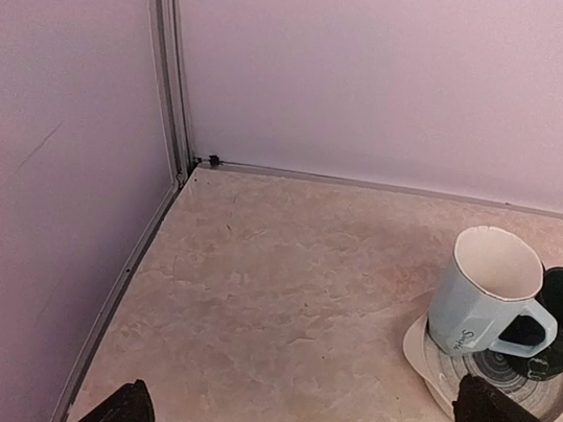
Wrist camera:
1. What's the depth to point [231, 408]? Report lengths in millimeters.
287mm
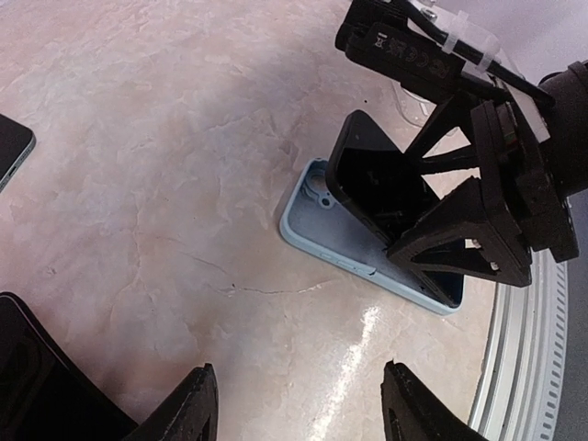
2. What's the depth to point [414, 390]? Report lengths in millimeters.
72mm
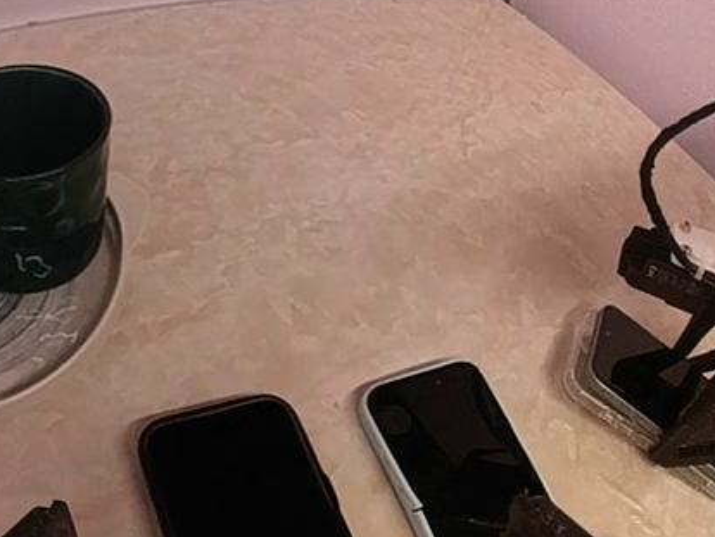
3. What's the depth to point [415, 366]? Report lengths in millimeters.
334mm
